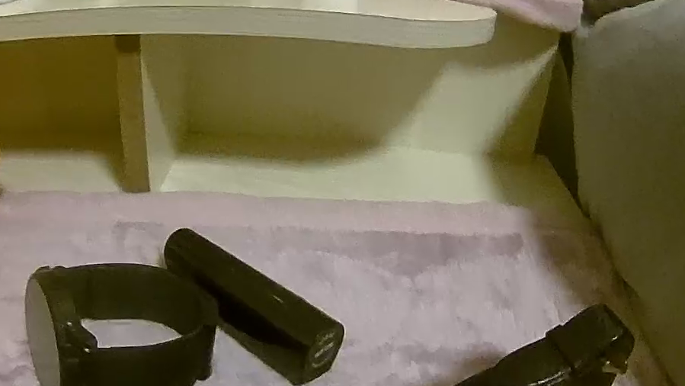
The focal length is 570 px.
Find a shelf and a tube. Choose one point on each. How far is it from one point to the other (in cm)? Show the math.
Shelf: pixel (215, 10), depth ~ 22.1 cm
Tube: pixel (253, 309), depth ~ 19.0 cm
Difference across the image ~ 12.3 cm
Depth difference = 22.1 - 19.0 = 3.1 cm
Total distance = sqrt(difference across the image**2 + depth difference**2) = sqrt(12.3**2 + 3.1**2) = 12.7 cm
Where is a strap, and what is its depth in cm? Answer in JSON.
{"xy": [527, 377], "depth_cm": 15.0}
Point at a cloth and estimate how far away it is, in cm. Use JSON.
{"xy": [368, 249], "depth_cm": 25.1}
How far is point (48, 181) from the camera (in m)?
0.300
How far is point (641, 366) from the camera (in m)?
0.195
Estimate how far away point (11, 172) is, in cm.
30.7
